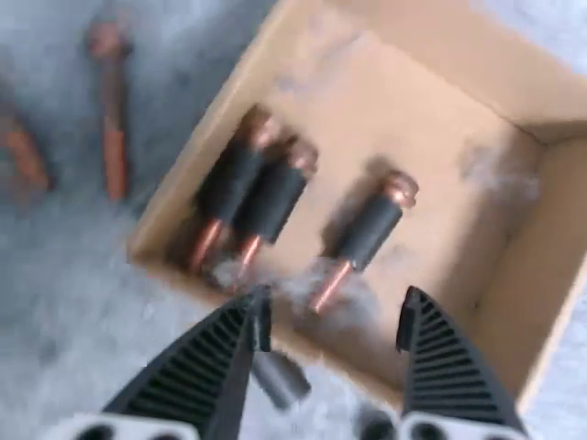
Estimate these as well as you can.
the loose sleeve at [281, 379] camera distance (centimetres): 18
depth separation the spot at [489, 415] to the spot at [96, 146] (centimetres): 10
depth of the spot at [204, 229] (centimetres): 17
